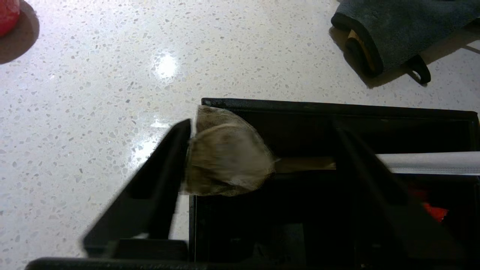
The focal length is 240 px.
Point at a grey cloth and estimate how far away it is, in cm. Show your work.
Location: (230, 158)
Edge pixels: (225, 195), (238, 116)
Size in the image = sqrt((238 - 225)^2 + (195 - 116)^2) = 80 px
Actual size: about 3.4 cm
Depth = focal length * actual size / size in the image = 240 * 3.4 / 80 = 10.2 cm
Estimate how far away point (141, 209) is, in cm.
7.2
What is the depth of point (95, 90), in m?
0.209
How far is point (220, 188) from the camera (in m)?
0.099
